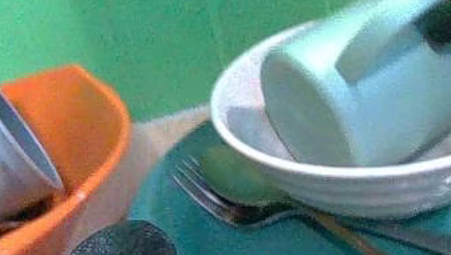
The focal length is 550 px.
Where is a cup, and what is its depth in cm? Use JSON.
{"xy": [359, 91], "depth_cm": 20.8}
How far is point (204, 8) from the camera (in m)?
0.354
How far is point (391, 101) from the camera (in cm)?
21.4
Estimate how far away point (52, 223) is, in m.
0.223
